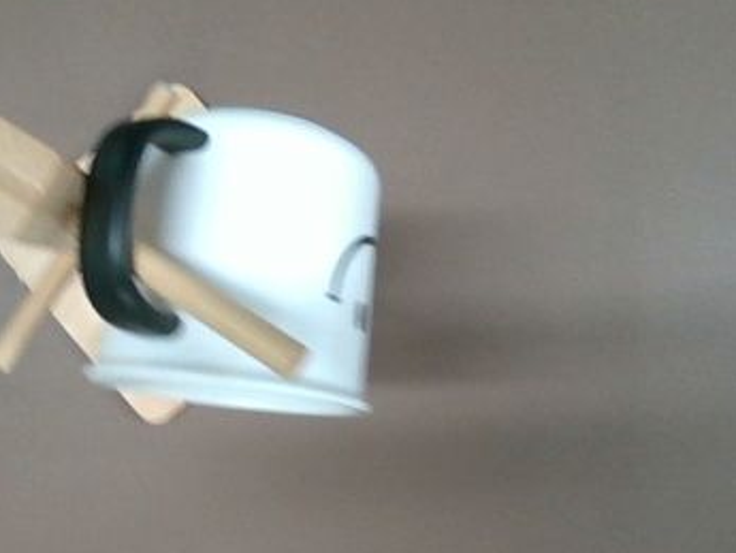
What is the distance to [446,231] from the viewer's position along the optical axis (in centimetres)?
55.1

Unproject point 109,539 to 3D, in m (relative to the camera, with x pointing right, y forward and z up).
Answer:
(-0.169, 0.519, -0.172)

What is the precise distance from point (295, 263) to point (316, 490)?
318 mm

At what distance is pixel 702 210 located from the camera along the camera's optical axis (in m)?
0.570

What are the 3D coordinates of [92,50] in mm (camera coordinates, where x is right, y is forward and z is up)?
(-179, 529, 147)

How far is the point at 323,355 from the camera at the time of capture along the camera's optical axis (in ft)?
0.838

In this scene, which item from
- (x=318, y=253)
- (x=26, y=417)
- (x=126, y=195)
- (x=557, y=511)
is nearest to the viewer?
(x=126, y=195)

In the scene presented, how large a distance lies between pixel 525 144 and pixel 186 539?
1.117 ft

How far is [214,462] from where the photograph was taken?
1.734 feet

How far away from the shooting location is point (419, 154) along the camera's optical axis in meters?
0.550

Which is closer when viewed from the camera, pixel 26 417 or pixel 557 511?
pixel 26 417

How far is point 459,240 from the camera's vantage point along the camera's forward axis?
552 mm

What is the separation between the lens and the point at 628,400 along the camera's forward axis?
56.1 centimetres

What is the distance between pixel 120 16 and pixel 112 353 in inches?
14.01

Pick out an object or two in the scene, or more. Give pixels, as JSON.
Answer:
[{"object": "cup", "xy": [252, 291]}]

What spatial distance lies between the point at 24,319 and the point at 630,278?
0.400 m

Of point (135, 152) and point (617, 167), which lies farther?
point (617, 167)

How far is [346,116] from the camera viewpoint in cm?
54.6
